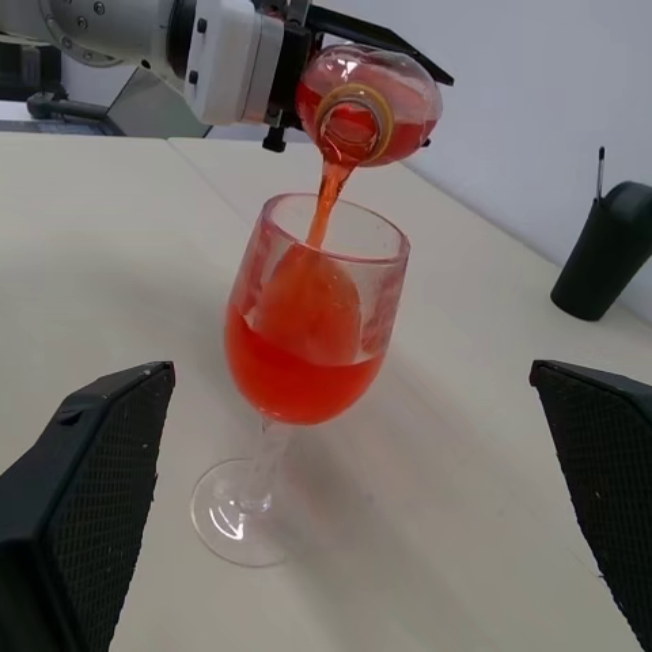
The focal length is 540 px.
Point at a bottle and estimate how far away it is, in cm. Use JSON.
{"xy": [367, 101], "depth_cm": 22.0}
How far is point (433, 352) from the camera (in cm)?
46.7
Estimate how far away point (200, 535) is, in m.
0.275
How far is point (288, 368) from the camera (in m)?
0.208
